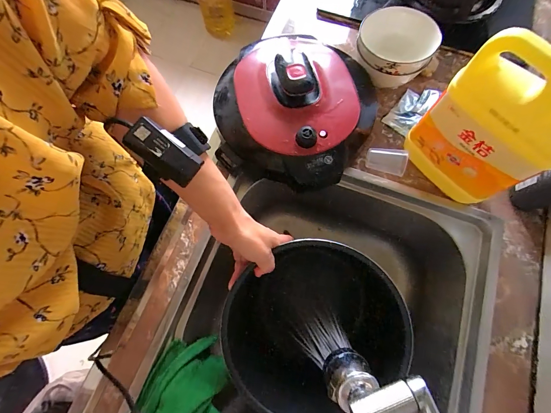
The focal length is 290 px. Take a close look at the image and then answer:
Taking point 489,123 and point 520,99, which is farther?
point 489,123

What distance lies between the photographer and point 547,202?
42.5cm

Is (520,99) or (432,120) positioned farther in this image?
(432,120)

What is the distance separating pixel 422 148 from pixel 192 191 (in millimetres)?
346

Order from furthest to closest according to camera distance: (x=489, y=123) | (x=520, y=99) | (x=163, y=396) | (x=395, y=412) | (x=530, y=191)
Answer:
(x=530, y=191)
(x=163, y=396)
(x=489, y=123)
(x=520, y=99)
(x=395, y=412)

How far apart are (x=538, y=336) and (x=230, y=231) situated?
0.452m

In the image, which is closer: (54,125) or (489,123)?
(54,125)

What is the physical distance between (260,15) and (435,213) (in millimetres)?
1571

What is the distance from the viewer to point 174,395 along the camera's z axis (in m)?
0.374

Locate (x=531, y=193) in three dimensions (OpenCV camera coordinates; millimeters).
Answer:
(382, -21, 434)

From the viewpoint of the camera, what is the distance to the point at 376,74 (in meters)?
0.488

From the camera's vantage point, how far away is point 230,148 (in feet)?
1.471

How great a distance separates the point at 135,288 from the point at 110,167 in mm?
201

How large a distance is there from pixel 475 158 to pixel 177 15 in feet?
5.589

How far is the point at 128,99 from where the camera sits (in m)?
0.269

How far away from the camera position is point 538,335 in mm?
411

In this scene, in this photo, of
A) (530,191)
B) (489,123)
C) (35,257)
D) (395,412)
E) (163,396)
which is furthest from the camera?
(530,191)

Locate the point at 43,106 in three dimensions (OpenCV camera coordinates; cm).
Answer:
(-18.2, -7.9, 22.1)

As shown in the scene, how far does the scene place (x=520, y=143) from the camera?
321mm

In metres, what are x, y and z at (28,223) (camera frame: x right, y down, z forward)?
(-0.192, 0.013, 0.221)

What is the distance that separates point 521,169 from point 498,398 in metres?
0.299

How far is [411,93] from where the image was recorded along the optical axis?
1.735ft

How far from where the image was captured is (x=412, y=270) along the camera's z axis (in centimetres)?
53.4
